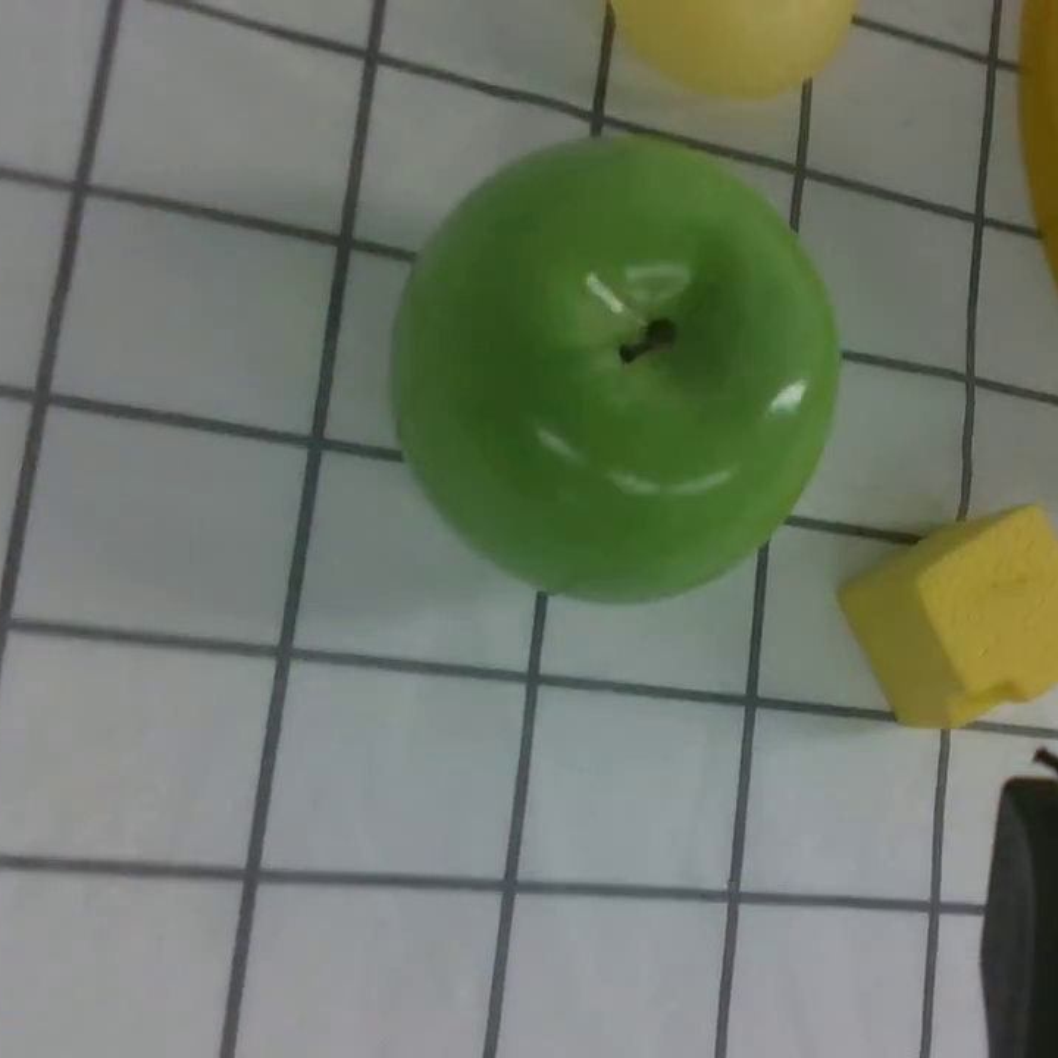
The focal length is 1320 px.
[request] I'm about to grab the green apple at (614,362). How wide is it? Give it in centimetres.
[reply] 7.8 cm
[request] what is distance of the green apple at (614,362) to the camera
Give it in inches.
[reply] 8.4 in
